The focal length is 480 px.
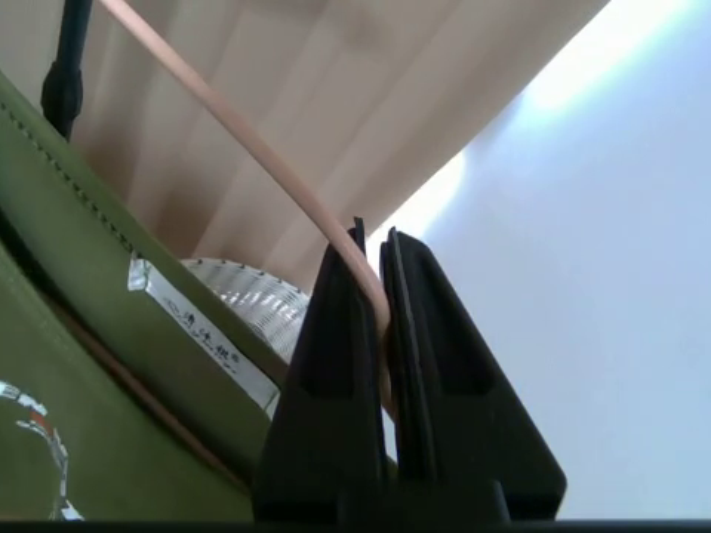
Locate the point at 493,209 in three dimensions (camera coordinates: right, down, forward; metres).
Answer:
(0.258, -0.106, 0.909)

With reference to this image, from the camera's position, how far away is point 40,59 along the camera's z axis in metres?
0.64

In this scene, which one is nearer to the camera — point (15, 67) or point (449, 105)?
point (15, 67)

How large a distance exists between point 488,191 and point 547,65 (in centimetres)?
23.5

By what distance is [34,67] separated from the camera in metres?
0.64

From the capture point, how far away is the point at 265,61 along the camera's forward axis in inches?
30.09

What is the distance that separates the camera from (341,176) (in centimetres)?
101.6

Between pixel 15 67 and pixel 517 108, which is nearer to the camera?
pixel 15 67

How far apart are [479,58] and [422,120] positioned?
147mm

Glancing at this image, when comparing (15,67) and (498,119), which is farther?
(498,119)

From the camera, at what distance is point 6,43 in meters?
0.61

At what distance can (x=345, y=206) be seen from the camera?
3.595 feet

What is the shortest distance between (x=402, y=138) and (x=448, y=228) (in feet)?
0.66

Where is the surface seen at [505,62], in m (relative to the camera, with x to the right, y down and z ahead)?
(0.254, -0.344, 0.824)

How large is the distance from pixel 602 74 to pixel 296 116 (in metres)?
0.51

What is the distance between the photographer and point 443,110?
0.90 meters

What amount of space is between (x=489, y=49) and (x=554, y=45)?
10.9 cm

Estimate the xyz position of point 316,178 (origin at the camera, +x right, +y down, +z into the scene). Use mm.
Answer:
(-81, -183, 1008)

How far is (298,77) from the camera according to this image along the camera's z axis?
804mm

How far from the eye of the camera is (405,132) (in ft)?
3.06

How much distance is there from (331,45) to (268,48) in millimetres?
99
